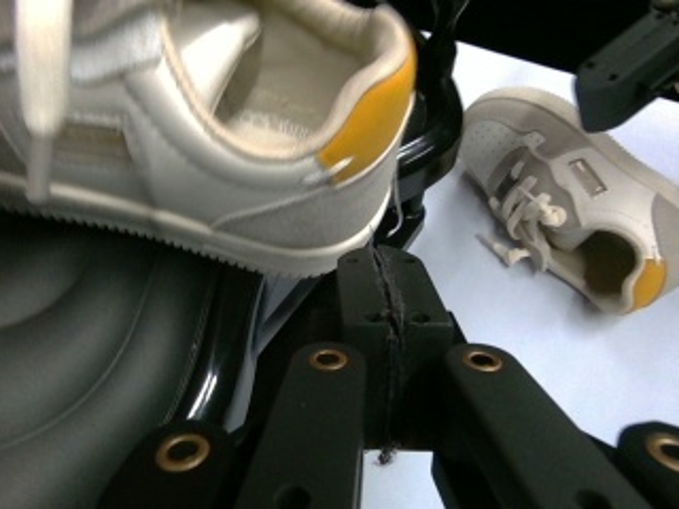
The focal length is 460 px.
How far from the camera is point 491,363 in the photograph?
0.236 feet

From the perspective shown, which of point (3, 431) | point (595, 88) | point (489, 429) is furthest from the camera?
point (595, 88)

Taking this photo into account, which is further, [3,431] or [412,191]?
[412,191]

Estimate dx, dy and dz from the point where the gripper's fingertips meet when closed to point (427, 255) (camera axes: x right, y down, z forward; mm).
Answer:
(47, -7, 178)

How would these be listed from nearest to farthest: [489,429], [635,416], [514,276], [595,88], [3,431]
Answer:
[489,429] → [3,431] → [595,88] → [635,416] → [514,276]

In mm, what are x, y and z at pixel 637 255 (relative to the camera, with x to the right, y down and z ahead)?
(150, 1, 232)

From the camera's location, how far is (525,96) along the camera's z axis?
0.906 ft

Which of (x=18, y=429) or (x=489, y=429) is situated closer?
(x=489, y=429)

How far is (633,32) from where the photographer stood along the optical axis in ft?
0.564

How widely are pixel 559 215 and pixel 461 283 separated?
67 mm

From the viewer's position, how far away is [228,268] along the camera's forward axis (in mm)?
144

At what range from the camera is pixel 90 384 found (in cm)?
13.0

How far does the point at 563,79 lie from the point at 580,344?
276 mm

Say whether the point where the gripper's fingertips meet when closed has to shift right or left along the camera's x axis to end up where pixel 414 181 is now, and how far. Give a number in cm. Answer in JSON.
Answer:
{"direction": "right", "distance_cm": 2.2}

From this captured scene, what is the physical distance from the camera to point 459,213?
1.031 feet

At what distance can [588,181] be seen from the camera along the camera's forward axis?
24.7 cm

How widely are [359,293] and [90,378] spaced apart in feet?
0.298

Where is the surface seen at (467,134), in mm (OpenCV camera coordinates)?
(83, -78, 300)

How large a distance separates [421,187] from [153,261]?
0.111 m

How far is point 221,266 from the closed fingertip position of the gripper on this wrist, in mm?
55

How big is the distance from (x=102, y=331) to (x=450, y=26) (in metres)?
0.186

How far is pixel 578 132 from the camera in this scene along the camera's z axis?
0.854 ft

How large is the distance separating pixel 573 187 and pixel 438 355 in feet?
0.686

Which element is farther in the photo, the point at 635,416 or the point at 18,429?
the point at 635,416

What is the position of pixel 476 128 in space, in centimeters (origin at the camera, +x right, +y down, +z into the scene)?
(8.7, -8.1, 29.4)

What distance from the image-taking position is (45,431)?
12.3 cm

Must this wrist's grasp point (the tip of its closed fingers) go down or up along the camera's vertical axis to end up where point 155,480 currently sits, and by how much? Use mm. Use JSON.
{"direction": "down", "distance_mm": 18}
